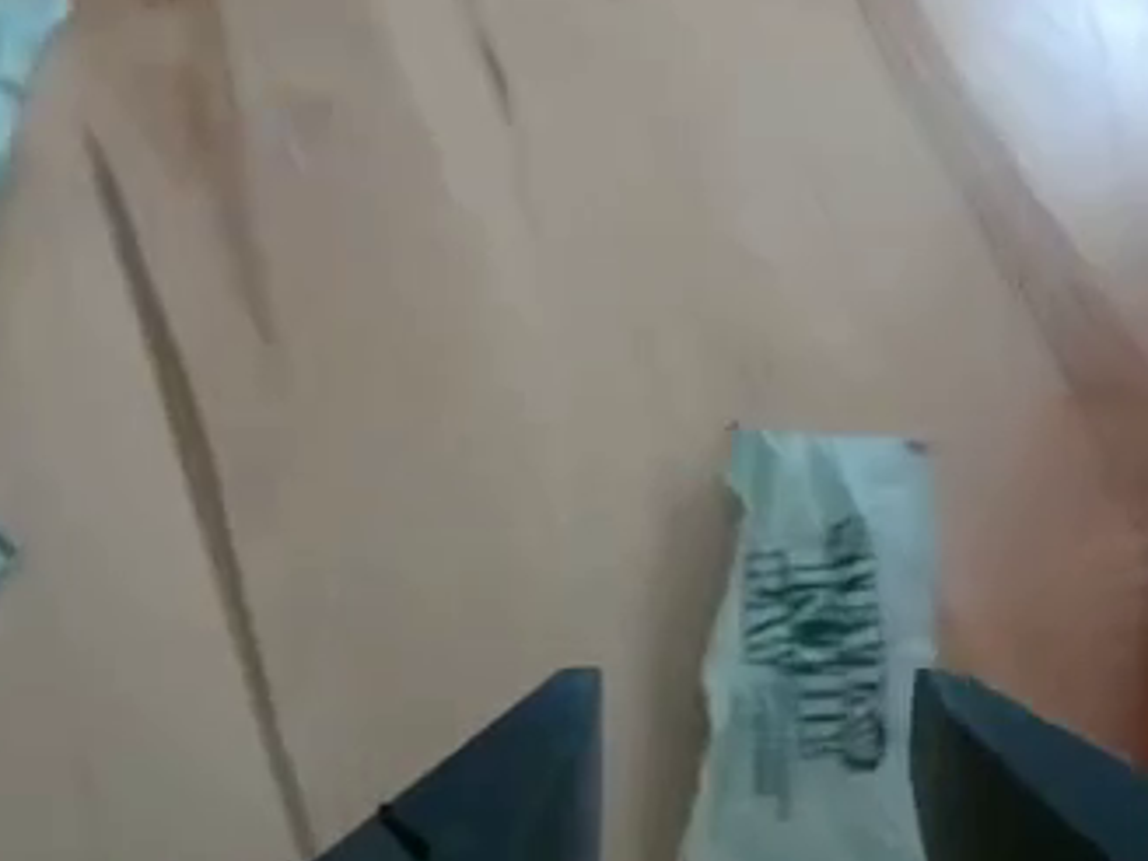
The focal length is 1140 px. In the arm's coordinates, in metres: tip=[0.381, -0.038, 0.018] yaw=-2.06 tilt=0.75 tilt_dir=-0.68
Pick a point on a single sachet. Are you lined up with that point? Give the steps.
Single sachet: pixel (813, 691)
Going straight down, the gripper lands at: (724, 779)
Offset right in the image ≈ 0.011 m
Offset up in the image ≈ 0.011 m
Image right, in the arm's axes = (cos(yaw), sin(yaw)) = (cos(-2.06), sin(-2.06)) = (-0.470, -0.883)
Image up, in the arm's axes = (-sin(yaw), cos(yaw)) = (0.883, -0.470)
Move = offset right × image right + offset up × image up = 0.011 × (-0.470, -0.883) + 0.011 × (0.883, -0.470) = (0.005, -0.015) m
Target = tip + move = (0.381, -0.038) + (0.005, -0.015) = (0.386, -0.053) m
Length of the move = √(0.005² + (-0.015)²) = 0.016 m
Lined up (within 0.02 m)? 0.016 < 0.02, so yes
